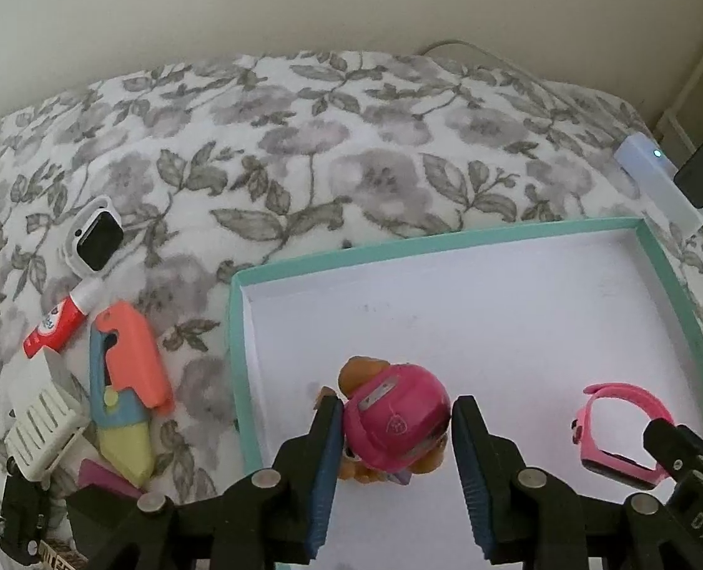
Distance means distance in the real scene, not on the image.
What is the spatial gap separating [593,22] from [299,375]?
1.656 ft

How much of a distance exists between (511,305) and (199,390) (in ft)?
0.626

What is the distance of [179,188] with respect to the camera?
0.874ft

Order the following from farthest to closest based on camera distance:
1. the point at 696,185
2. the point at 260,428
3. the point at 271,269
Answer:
the point at 696,185 > the point at 271,269 > the point at 260,428

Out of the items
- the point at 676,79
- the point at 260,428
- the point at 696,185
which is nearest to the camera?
the point at 260,428

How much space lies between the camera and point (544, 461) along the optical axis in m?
0.174

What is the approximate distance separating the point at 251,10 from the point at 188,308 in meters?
0.349

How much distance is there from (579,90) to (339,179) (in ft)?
1.131

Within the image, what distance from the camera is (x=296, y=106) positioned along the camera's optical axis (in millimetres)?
313

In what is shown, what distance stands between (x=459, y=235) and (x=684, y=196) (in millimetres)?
258

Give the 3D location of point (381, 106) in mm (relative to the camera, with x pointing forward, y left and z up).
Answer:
(316, -24, 160)

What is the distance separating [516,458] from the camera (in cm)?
7.9

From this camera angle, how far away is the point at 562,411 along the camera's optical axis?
0.188m

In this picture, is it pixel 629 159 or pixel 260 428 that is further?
pixel 629 159

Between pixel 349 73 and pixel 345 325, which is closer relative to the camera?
pixel 345 325

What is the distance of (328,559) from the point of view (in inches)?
6.03

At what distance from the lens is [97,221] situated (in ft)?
0.719

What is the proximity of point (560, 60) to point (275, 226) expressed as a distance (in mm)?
418

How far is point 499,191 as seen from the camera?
0.884 ft

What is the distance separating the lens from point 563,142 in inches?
12.16

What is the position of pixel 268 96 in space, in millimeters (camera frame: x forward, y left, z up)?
(321, 81, 175)

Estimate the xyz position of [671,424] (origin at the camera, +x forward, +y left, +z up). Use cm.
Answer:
(12.9, -15.5, -6.7)

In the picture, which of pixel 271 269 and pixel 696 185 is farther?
pixel 696 185
